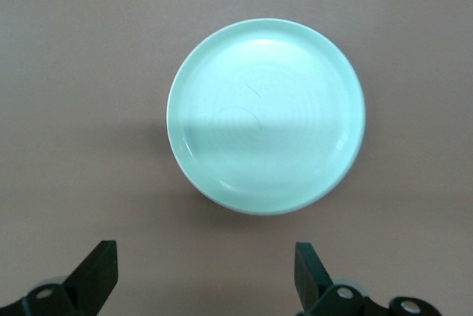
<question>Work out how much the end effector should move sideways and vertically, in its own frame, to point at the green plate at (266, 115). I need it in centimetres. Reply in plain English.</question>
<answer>To line the gripper up with the green plate at (266, 115) in its own frame, it should move 5 cm right and 7 cm up.</answer>
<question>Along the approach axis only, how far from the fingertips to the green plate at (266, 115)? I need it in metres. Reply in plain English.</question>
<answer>Along the gripper's pointing direction, the green plate at (266, 115) lies ahead of the fingertips by 0.14 m.</answer>
